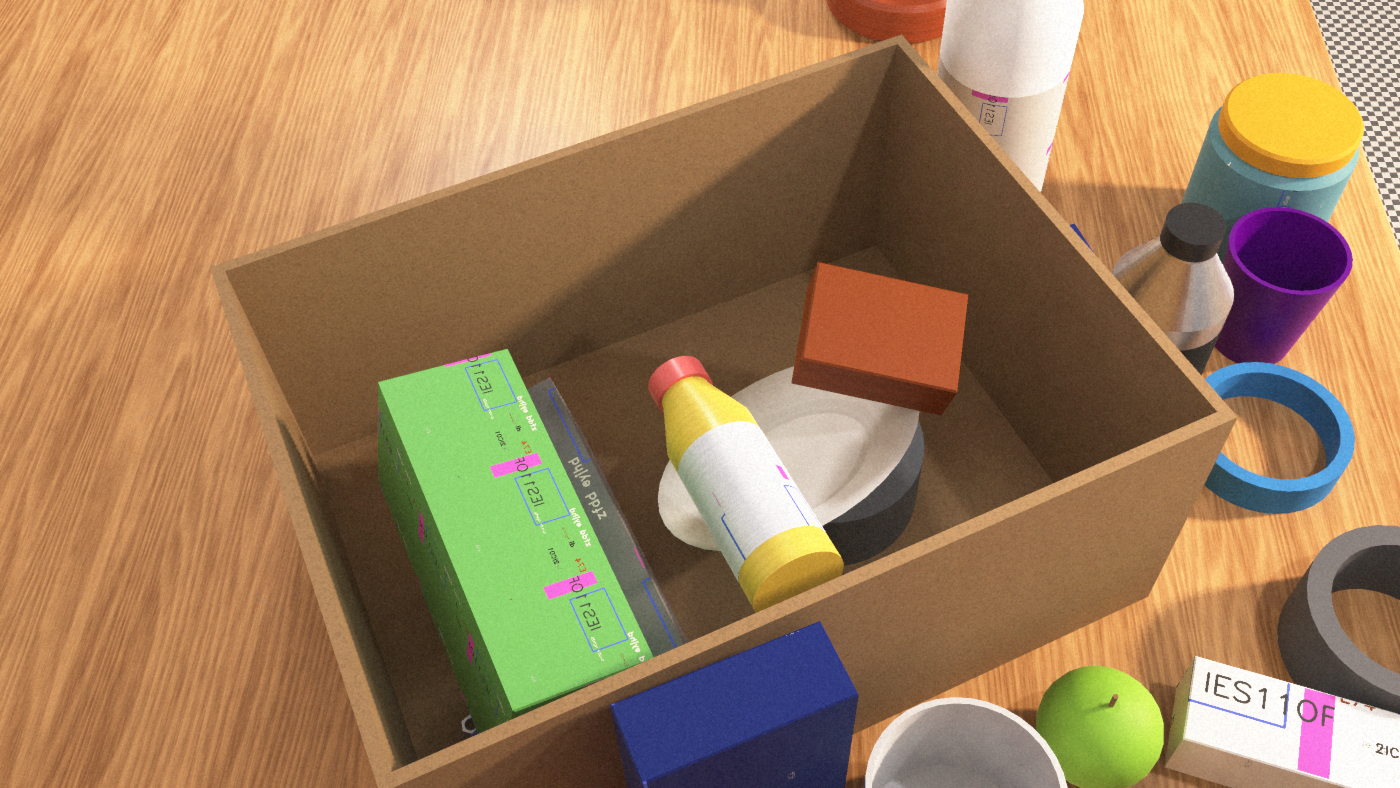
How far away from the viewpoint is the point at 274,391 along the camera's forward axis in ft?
2.263

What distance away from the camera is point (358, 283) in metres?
0.717

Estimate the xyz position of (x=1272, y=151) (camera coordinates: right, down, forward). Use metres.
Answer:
(0.337, -0.143, 0.784)

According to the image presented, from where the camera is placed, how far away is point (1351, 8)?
8.013 ft

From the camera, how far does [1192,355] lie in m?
0.721

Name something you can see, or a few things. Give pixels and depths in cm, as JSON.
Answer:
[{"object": "bottle", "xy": [741, 488], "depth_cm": 60.4}, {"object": "cup", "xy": [1281, 262], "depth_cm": 81.8}]

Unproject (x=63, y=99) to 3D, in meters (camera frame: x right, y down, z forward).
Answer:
(-0.484, -0.224, 1.014)

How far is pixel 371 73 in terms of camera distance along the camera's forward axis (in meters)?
1.020

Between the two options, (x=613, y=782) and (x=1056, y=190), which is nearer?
(x=613, y=782)

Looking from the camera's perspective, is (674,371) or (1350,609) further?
(1350,609)

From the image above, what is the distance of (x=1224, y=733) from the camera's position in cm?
64.7

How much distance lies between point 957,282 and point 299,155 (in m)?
0.488

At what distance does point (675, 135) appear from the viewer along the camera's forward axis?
73.7cm

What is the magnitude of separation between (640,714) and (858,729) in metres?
0.204

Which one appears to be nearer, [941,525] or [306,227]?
[941,525]

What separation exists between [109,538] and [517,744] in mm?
375

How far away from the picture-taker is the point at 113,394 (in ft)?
2.764

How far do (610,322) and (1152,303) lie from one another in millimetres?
322
